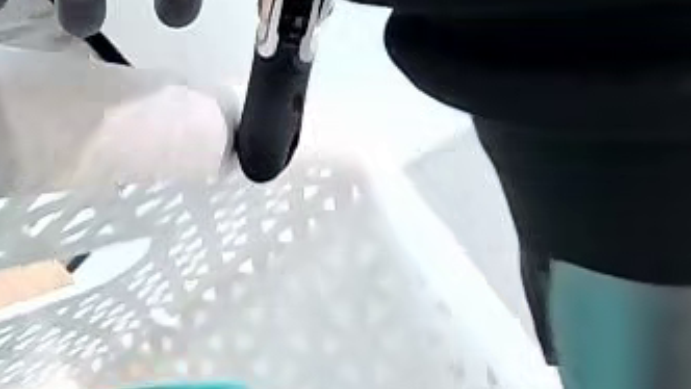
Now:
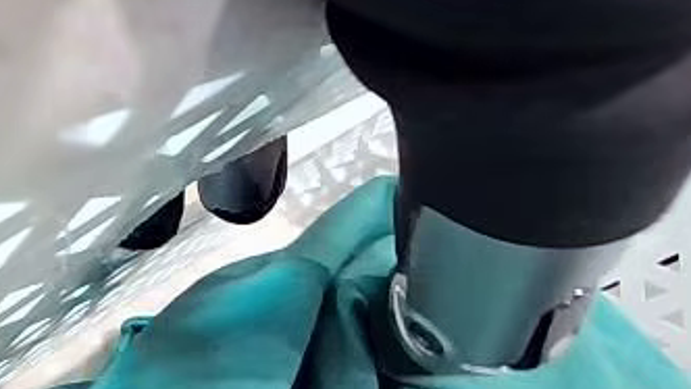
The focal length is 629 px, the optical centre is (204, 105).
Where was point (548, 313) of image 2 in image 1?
on the gripper
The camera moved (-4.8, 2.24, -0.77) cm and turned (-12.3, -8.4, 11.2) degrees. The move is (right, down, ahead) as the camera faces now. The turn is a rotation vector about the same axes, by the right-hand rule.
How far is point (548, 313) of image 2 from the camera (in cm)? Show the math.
Same point in image 1: it moves with the camera, so can't triangulate
Estimated depth ≈ 9.6 cm
